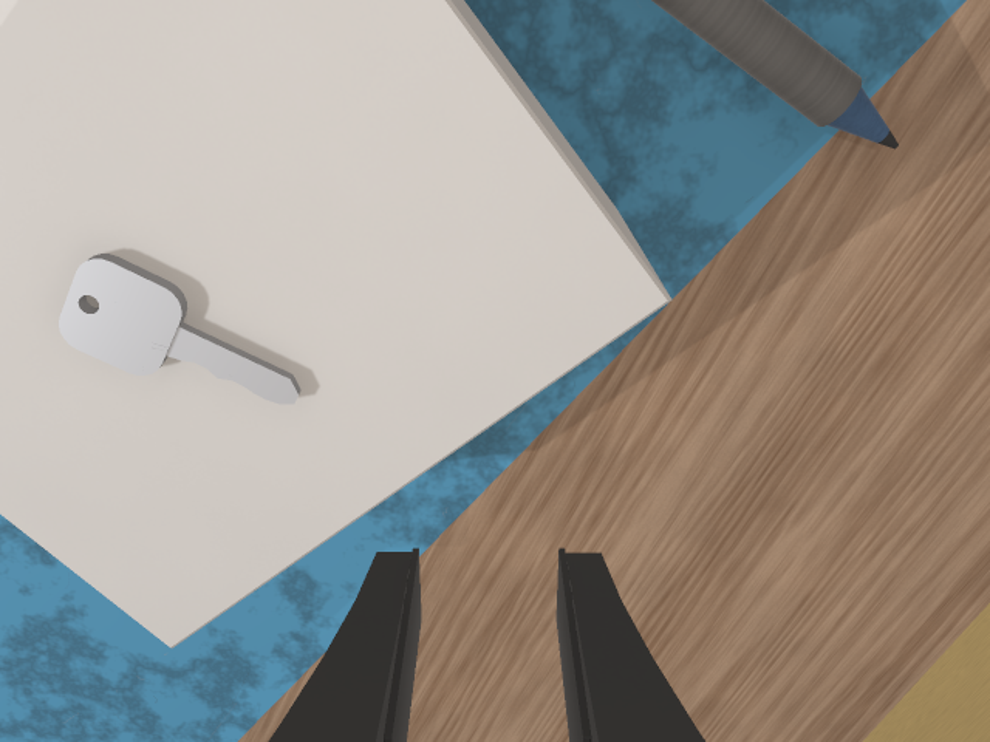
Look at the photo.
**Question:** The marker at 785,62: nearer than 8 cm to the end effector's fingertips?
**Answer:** nope

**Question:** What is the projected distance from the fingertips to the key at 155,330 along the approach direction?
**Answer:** roughly 4.9 cm

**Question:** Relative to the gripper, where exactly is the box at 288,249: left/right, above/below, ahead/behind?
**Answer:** left 3.9 cm / up 4.0 cm / forward 5.2 cm

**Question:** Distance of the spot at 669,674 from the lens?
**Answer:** roughly 31.3 cm

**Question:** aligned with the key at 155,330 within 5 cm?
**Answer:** nope

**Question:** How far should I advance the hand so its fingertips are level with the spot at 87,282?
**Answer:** roughly 4.8 cm

